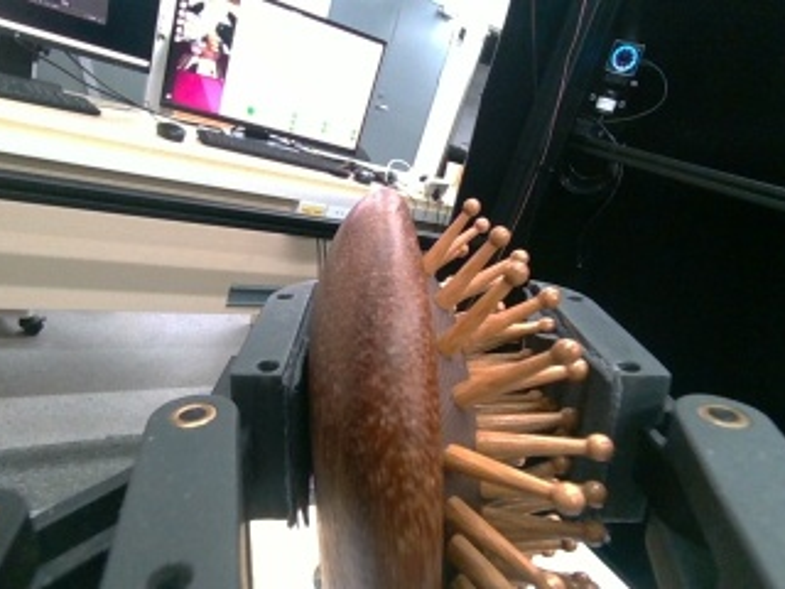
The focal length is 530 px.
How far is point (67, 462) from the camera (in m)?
1.236
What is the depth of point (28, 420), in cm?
131.8
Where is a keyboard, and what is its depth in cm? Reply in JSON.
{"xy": [271, 148], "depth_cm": 153.8}
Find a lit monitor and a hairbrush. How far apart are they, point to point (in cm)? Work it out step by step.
Lit monitor: pixel (273, 74), depth ~ 156.1 cm
Hairbrush: pixel (379, 406), depth ~ 7.1 cm
Difference across the image ~ 72.1 cm
Depth difference = 156.1 - 7.1 = 149.0 cm
Straight-line distance = sqrt(difference across the image**2 + depth difference**2) = sqrt(72.1**2 + 149.0**2) = 165.5 cm
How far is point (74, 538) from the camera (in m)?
0.065
